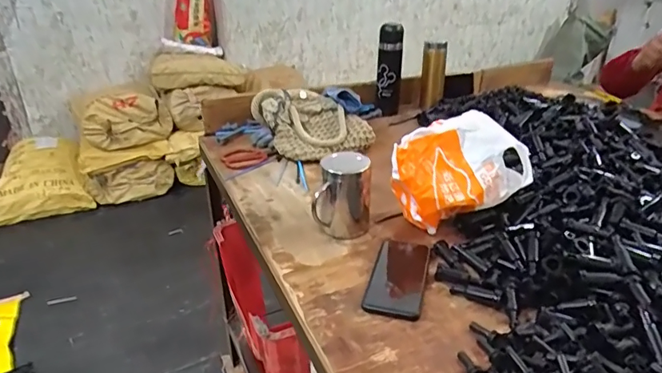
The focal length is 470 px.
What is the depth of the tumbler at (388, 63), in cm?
124.1
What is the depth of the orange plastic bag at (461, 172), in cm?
73.8
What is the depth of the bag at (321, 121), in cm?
106.2
